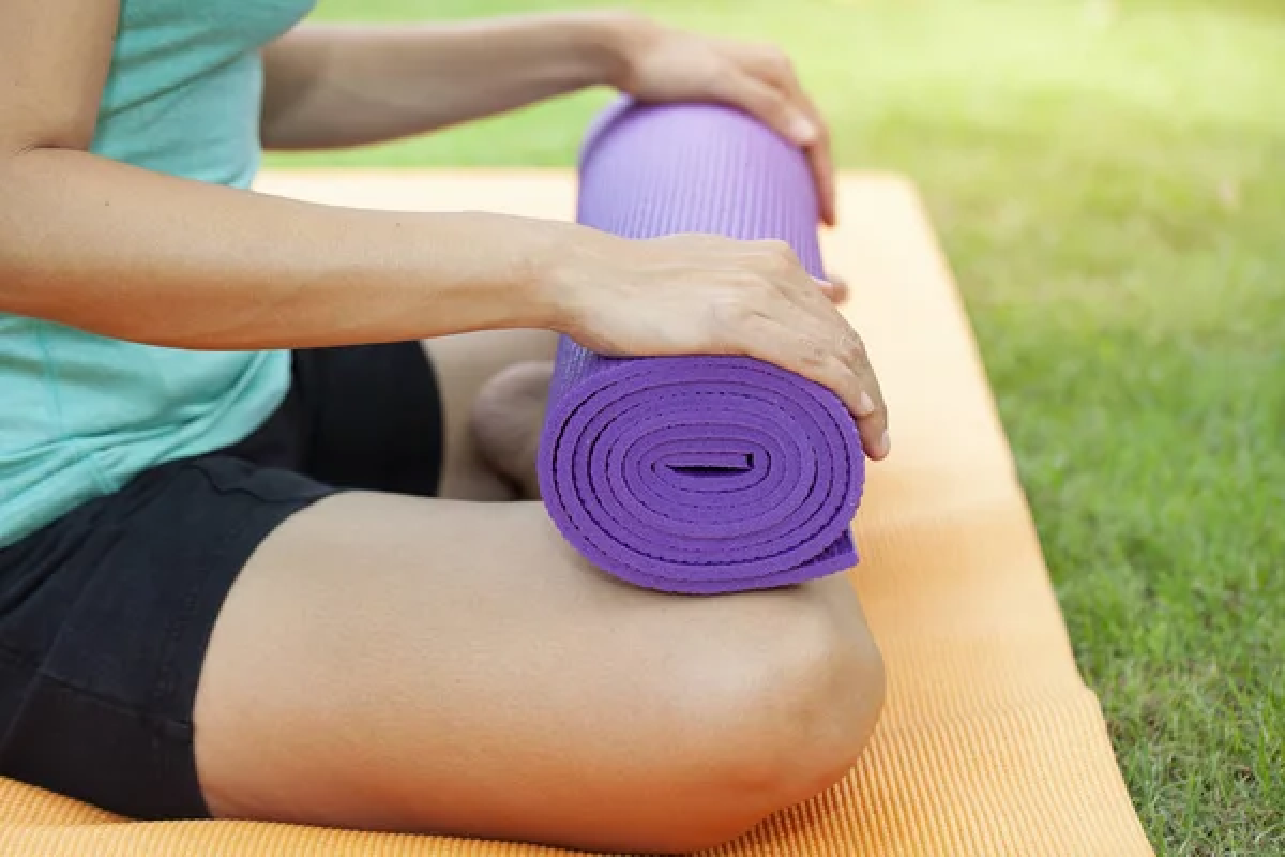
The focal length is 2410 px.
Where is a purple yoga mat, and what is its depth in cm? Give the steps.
Location: (699, 416)
Edges: (682, 108), (712, 592)
Size in the image = sqrt((712 - 682)^2 + (592 - 108)^2) = 485 px
Actual size ≈ 19.0 cm
Distance = focal length * actual size / size in the image = 2410 * 19.0 / 485 = 94.4 cm
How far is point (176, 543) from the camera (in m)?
0.979
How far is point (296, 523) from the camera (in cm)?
99.1
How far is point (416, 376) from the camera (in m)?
1.214
